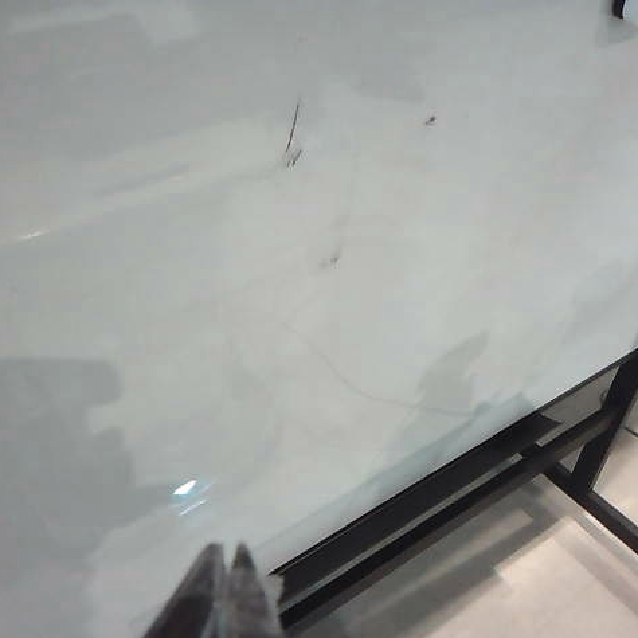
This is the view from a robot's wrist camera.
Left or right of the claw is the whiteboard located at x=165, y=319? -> left
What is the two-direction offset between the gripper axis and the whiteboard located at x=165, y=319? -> left: 68 mm, then down: 100 mm
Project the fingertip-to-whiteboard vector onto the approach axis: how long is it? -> 265 mm
